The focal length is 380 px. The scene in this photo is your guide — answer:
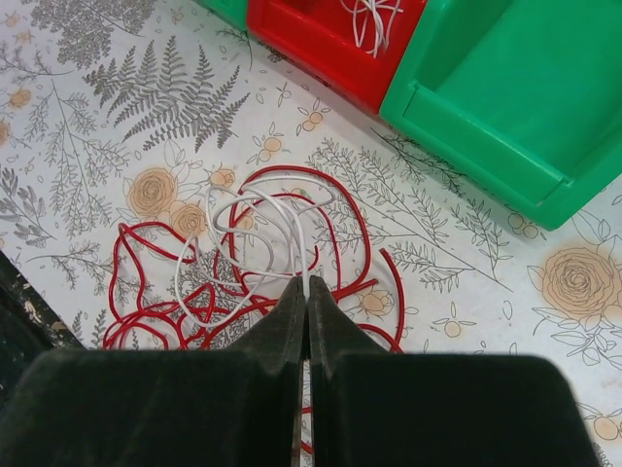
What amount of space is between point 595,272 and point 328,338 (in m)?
0.21

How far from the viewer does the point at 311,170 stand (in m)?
0.26

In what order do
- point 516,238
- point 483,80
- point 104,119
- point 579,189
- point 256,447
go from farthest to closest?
point 104,119, point 483,80, point 516,238, point 579,189, point 256,447

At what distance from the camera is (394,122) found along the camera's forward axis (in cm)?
23.1

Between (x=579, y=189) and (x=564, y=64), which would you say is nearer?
(x=579, y=189)

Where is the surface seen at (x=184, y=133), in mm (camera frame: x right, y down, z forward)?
(-98, -80, 294)

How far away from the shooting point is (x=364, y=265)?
0.24 meters

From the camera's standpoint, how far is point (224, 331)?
0.824 ft

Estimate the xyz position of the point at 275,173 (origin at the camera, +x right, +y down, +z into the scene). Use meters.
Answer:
(-0.025, -0.045, 0.271)

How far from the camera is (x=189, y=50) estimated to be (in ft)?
1.03

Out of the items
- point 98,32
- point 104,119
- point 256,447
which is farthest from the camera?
point 98,32

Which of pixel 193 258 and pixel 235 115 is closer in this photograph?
pixel 193 258

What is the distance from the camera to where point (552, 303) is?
21.8cm

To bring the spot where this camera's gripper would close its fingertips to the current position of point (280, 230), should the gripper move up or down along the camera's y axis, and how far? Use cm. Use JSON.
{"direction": "up", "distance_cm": 2.4}

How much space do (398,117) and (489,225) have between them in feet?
0.28

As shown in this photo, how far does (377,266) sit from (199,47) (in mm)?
231

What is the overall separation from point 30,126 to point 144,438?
39.2cm

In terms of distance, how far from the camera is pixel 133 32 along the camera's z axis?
0.33m

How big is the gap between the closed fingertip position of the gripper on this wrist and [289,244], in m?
0.11

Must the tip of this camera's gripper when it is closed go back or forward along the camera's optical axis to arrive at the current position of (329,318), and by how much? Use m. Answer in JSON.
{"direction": "back", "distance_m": 0.050}

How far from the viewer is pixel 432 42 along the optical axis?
0.20 meters

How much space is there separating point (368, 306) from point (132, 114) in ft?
0.79

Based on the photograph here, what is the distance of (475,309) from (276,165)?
158mm

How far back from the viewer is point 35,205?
0.31 meters

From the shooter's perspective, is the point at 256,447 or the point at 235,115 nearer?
the point at 256,447

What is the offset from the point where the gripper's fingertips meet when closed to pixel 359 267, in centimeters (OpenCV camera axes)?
(3.2, 0.0, 9.5)

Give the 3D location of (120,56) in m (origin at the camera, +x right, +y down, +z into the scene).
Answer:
(-0.164, -0.156, 0.326)
